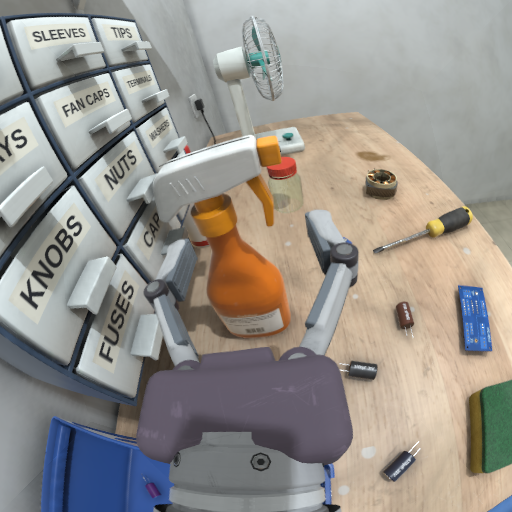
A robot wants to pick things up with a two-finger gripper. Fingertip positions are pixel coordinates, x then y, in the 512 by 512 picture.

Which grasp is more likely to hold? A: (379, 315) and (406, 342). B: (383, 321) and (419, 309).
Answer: B

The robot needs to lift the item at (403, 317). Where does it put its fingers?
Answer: [[388, 319], [417, 315]]

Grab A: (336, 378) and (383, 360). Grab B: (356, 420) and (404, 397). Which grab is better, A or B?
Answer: A

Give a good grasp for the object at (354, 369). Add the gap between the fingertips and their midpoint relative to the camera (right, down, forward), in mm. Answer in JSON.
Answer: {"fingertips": [[358, 389], [365, 355]], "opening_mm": 40, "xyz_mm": [114, 126, 227]}

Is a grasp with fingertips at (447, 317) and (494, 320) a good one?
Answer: Yes

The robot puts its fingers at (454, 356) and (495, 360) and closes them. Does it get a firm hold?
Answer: No

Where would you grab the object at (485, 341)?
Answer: [[452, 318], [491, 321]]

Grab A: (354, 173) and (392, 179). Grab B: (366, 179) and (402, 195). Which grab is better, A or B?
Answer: B

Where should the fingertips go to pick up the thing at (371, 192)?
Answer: [[360, 185], [401, 191]]

